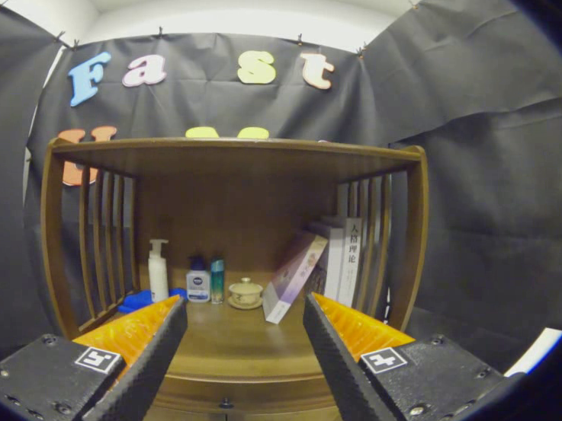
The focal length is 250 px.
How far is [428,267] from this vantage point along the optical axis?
2.703 ft

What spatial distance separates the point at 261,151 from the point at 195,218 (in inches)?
14.60

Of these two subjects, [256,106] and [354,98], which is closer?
[256,106]

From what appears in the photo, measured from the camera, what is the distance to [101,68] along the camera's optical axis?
0.78 m

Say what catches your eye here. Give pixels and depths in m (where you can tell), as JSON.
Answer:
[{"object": "wooden cabinet", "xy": [234, 175]}, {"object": "pump bottle", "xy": [158, 270], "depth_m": 0.513}, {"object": "bench", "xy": [242, 342], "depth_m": 0.399}]

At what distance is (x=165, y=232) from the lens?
589mm

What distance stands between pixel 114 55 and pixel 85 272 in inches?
50.13

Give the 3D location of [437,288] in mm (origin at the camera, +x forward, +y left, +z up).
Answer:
(763, -623, -351)

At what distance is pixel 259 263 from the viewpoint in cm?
62.9

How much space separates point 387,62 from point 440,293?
1220 mm

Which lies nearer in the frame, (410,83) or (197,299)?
(197,299)

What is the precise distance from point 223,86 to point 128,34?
0.77 metres

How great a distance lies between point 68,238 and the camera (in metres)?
0.76

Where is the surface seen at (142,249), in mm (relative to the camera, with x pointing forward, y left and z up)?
(577, 368, -125)

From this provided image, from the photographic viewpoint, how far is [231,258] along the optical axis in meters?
0.62

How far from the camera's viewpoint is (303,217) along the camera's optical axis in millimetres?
642

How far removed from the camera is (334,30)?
1101mm
